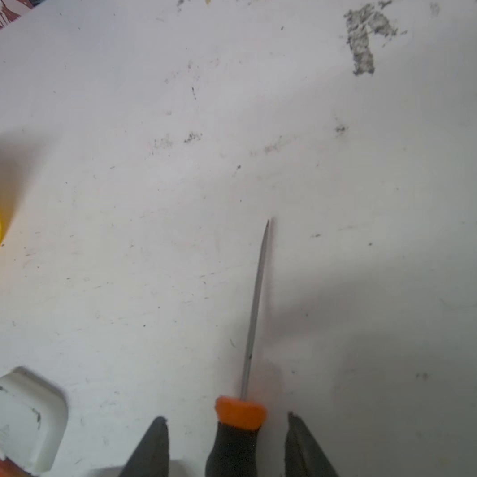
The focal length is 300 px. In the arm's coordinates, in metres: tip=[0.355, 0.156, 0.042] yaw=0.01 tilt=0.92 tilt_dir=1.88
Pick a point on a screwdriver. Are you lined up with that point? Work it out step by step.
Screwdriver: pixel (233, 455)
Spot straight below the gripper: (237, 427)
Offset right in the image ~ -0.002 m
Offset up in the image ~ -0.008 m
Image right, in the arm's axes = (cos(yaw), sin(yaw)) = (cos(0.01), sin(0.01)) = (1.000, 0.010)
Image up, in the arm's axes = (-sin(yaw), cos(yaw)) = (-0.010, 1.000)
Move = offset right * image right + offset up * image up = -0.002 * (1.000, 0.010) + (-0.008) * (-0.010, 1.000) = (-0.002, -0.008) m
Target = tip + move = (0.355, 0.156) + (-0.002, -0.008) = (0.353, 0.148) m
Length of the move = sqrt((-0.002)**2 + (-0.008)**2) = 0.008 m
Lined up (within 0.02 m)? 0.008 < 0.02, so yes
